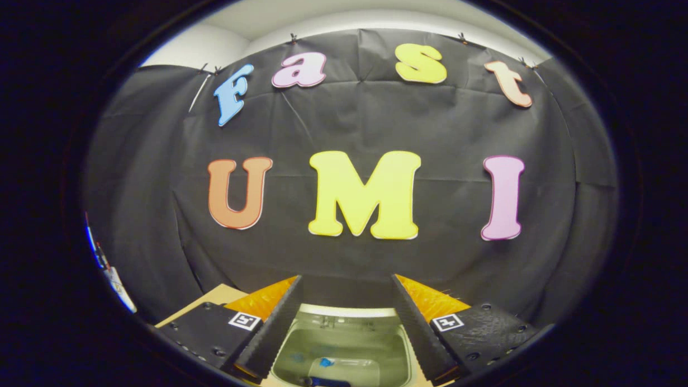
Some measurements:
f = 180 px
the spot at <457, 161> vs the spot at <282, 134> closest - the spot at <457, 161>
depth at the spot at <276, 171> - 22.5 in
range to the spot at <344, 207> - 21.5 in
